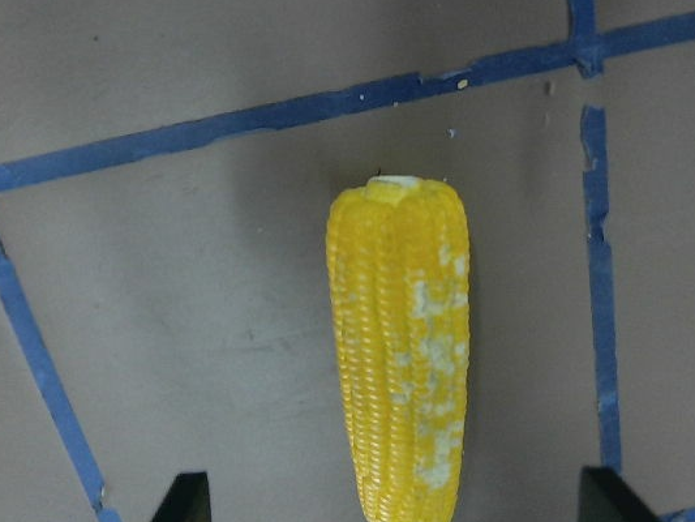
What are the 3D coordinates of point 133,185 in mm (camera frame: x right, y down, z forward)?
(-80, -28, 227)

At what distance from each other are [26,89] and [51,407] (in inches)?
5.21

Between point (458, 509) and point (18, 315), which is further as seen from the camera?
point (458, 509)

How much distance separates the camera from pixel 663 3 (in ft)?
0.717

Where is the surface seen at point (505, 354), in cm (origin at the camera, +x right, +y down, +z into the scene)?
(6.9, 4.1, 26.5)

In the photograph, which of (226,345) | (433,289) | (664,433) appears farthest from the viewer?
(664,433)

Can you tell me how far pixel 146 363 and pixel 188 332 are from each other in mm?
23

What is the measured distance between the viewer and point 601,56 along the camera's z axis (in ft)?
0.733

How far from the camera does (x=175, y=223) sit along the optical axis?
9.20 inches

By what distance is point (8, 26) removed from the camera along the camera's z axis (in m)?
0.205

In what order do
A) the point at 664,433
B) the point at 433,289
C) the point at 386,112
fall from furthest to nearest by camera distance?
the point at 664,433 → the point at 386,112 → the point at 433,289

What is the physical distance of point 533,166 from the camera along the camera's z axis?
0.236 metres

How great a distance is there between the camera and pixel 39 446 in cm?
26.5

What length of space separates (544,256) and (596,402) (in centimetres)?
8.0

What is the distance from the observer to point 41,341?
247 millimetres

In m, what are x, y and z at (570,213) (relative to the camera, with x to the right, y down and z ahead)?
(0.090, -0.019, 0.244)

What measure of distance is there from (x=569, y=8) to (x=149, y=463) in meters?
0.254

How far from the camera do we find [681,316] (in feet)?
0.870

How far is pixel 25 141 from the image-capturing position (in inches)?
8.62

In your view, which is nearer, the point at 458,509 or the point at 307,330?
the point at 307,330

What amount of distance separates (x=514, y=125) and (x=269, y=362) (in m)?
0.138

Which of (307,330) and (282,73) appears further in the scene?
(307,330)

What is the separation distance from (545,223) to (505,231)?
0.017m
